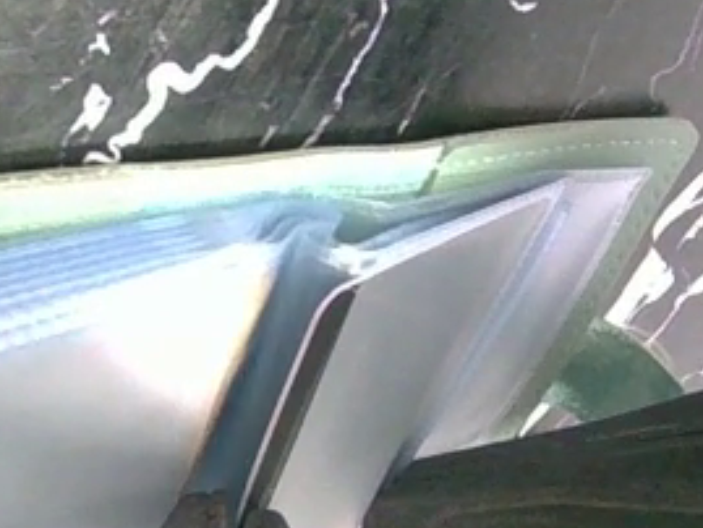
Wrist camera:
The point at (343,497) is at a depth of 0.177 m.
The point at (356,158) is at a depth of 0.135 m.
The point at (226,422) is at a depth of 0.139 m.
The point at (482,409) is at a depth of 0.194 m.
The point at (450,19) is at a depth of 0.132 m.
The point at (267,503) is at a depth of 0.151 m.
